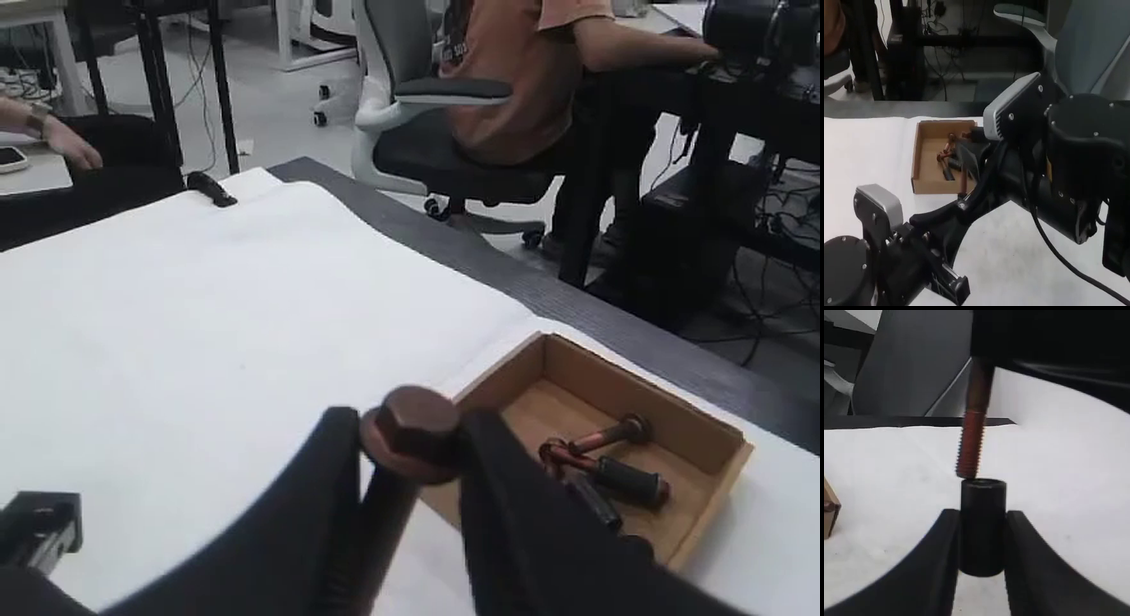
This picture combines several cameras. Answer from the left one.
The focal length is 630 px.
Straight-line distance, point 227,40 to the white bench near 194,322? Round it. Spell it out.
Three hundred fifty-eight centimetres.
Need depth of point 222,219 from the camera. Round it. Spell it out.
Sixty-six centimetres.
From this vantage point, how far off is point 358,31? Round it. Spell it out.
One hundred forty-one centimetres.
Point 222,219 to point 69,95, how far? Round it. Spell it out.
One hundred twenty-four centimetres.
